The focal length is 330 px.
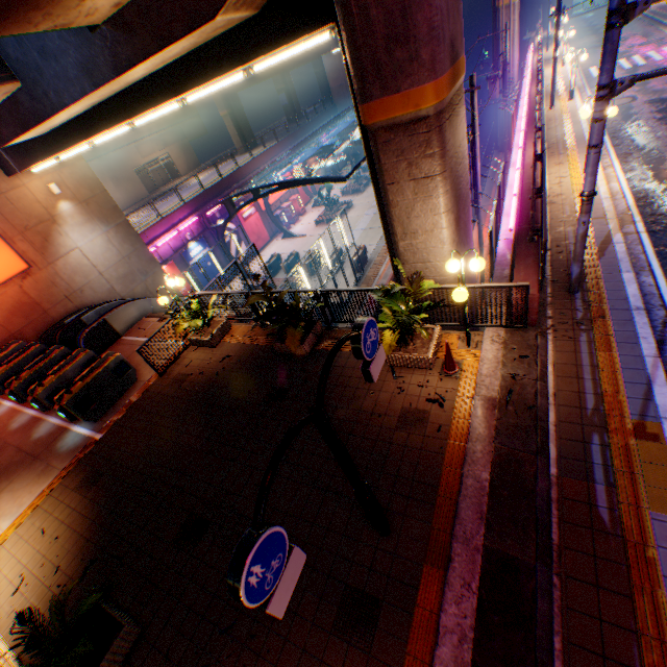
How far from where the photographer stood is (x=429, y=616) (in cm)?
434

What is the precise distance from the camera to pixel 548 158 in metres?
14.0

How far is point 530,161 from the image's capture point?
11953mm

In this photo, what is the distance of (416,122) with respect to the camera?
6090mm

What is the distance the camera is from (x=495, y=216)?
13930mm

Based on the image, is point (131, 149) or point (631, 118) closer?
point (631, 118)

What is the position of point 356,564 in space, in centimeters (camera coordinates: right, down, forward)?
(36, 350, 505)

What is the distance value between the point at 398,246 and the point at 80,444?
1013cm

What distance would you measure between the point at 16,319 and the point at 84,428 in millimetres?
8239

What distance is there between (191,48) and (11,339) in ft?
46.1

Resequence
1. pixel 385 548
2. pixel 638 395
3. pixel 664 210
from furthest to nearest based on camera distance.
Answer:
pixel 664 210 → pixel 638 395 → pixel 385 548

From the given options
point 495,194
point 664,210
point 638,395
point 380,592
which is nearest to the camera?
point 380,592

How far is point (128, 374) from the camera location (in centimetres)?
1056

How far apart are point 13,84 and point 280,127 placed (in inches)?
2284

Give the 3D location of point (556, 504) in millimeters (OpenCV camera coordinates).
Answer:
(3320, 2558, 4977)

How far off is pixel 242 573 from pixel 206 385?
7674 mm

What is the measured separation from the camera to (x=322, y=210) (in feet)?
120

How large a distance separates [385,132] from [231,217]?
2095 centimetres

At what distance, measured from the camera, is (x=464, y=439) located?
19.5 ft

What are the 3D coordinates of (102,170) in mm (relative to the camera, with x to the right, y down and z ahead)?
(-27082, -19135, 39125)

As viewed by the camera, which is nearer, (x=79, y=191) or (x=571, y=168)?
(x=571, y=168)

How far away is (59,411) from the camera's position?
922cm

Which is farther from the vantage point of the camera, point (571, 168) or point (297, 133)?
point (297, 133)
